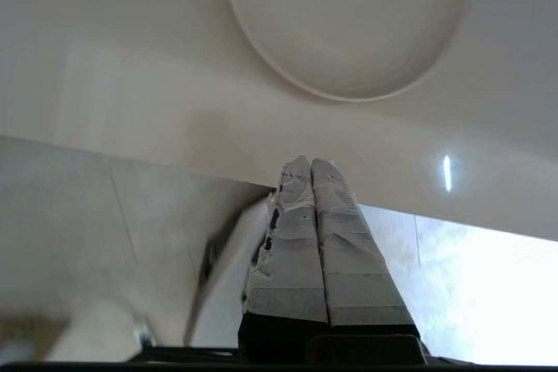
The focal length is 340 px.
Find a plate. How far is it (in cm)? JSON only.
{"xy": [348, 46], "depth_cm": 28.9}
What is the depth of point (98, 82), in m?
0.26
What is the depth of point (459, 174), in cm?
34.0
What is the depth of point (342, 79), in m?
0.29
